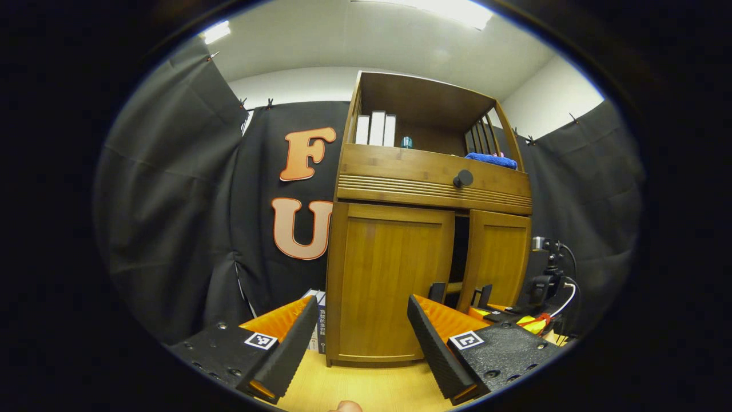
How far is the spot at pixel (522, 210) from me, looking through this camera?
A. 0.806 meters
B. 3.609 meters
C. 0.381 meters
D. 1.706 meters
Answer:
C
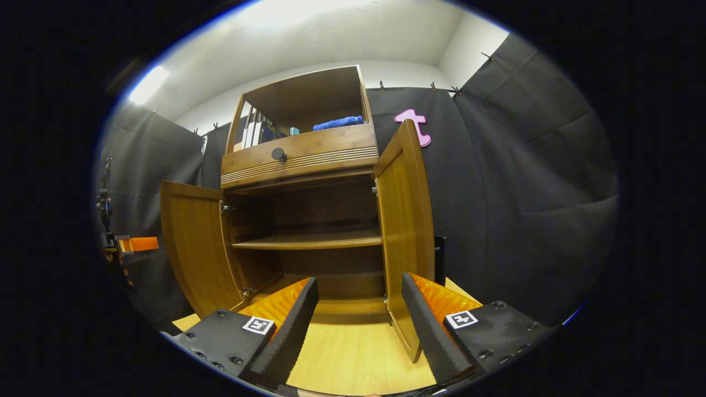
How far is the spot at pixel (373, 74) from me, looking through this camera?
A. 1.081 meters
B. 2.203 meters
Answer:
A
